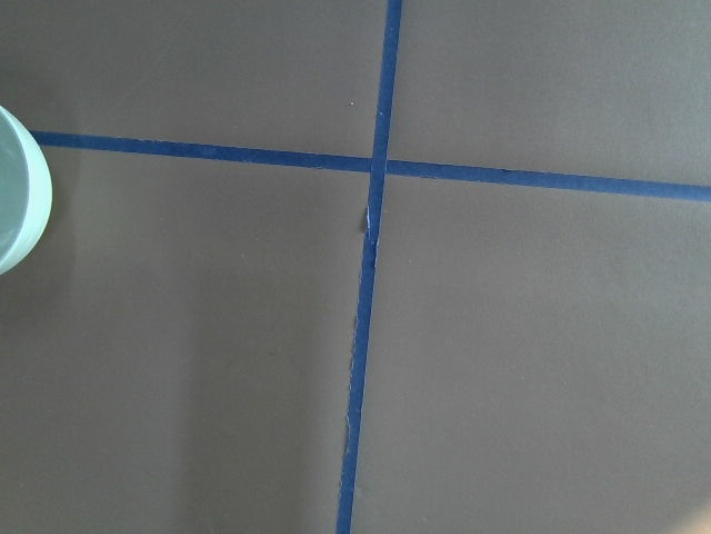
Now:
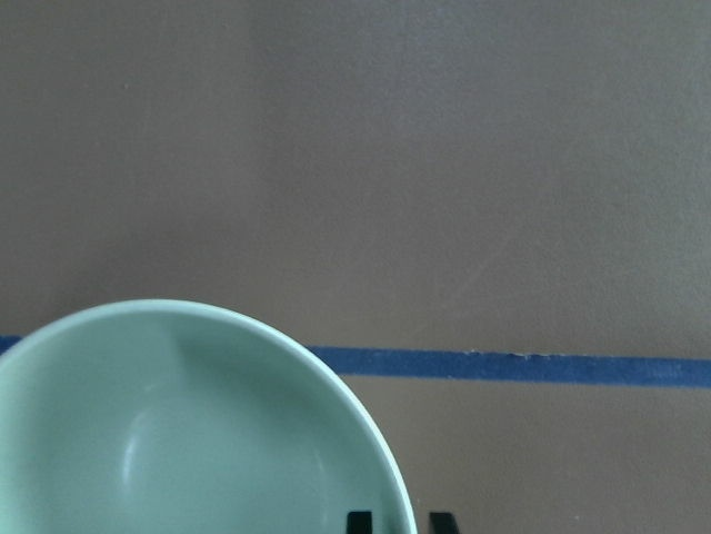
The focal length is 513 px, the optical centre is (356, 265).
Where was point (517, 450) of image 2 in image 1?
[135, 186]
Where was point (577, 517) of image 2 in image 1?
[161, 220]
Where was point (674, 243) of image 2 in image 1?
[217, 88]
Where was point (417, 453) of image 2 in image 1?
[88, 186]
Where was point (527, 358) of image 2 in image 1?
[143, 142]
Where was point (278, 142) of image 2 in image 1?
[31, 26]
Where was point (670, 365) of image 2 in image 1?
[210, 148]
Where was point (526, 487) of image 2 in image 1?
[138, 204]
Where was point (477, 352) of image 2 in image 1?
[120, 137]
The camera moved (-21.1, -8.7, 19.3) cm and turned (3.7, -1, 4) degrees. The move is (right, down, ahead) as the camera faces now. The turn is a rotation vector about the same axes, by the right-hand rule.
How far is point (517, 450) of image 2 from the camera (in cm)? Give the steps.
In image 1: (135, 186)
Lens distortion: small
Without the rotation = (135, 186) rotated by (-3.7, 1, -4) degrees = (143, 235)
Parallax in x = 143 - 517 = -374 px
Pixels from centre = 143 - 356 = -213 px
Depth = (focal length * move right - pixels from centre * move ahead) / parallax = (513 * (-21.1) - (-213) * 19.3) / (-374) = (-10824.3 - (-4110.9)) / (-374) = -6713.4 / (-374) = 18.0 cm
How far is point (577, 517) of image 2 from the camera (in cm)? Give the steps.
In image 1: (161, 220)
Lens distortion: small
Without the rotation = (161, 220) rotated by (-3.7, 1, -4) degrees = (170, 267)
Parallax in x = 170 - 577 = -407 px
Pixels from centre = 170 - 356 = -186 px
Depth = (focal length * move right - pixels from centre * move ahead) / parallax = (513 * (-21.1) - (-186) * 19.3) / (-407) = (-10824.3 - (-3589.8)) / (-407) = -7234.5 / (-407) = 17.8 cm
